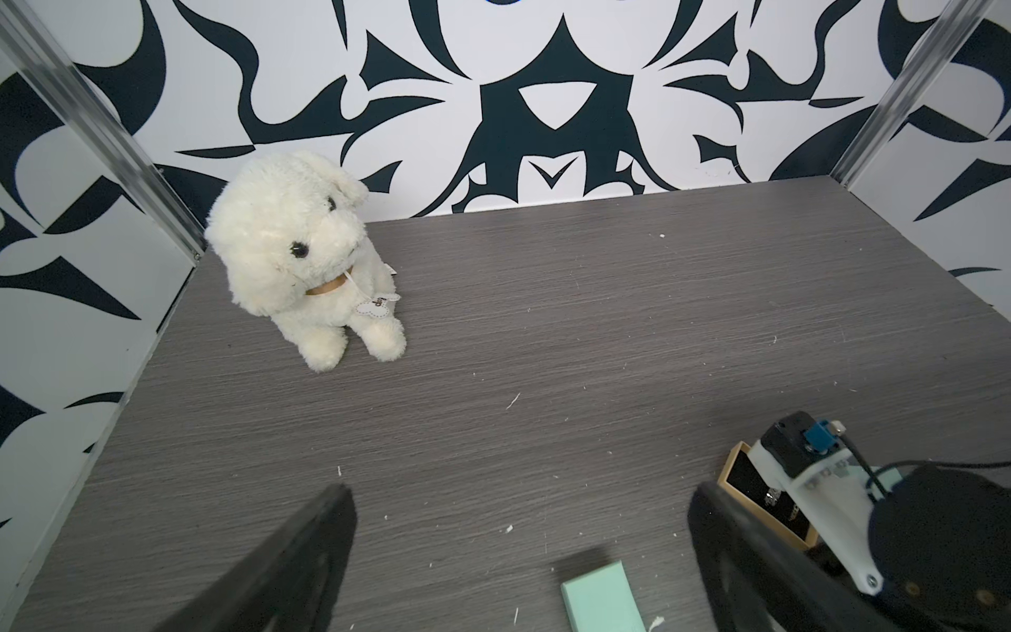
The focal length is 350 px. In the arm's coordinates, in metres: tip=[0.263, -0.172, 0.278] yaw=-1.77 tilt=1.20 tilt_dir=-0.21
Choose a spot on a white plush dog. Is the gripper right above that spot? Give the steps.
White plush dog: at (310, 277)
Where the gripper would land: (509, 597)
Error right in the picture ≈ -0.180 m
Error up in the picture ≈ 0.203 m
Picture right, in the arm's axes = (cos(yaw), sin(yaw)) = (cos(-1.77), sin(-1.77)) = (-0.198, -0.980)
Picture up, in the arm's axes = (-sin(yaw), cos(yaw)) = (0.980, -0.198)
Move = error right · picture right + error up · picture up = -0.180 · (-0.198, -0.980) + 0.203 · (0.980, -0.198) = (0.235, 0.136) m
Target = tip + move = (0.263, -0.172) + (0.235, 0.136) = (0.498, -0.036) m
Length of the move = √(0.235² + 0.136²) = 0.272 m
Lined up (within 0.02 m)? 0.272 ≥ 0.02, so no
